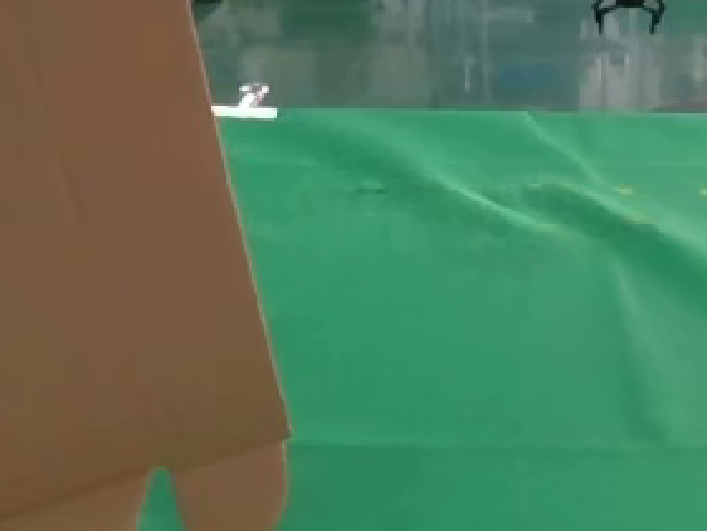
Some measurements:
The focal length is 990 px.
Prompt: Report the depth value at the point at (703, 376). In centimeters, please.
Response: About 49.2 cm

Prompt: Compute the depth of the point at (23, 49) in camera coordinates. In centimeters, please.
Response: About 31.3 cm

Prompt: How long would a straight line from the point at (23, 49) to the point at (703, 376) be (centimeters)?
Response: About 35.4 cm

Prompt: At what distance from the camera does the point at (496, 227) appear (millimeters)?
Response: About 653 mm

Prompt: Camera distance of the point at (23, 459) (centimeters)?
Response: About 36.1 cm

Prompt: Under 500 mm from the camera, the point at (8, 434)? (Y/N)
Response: Y

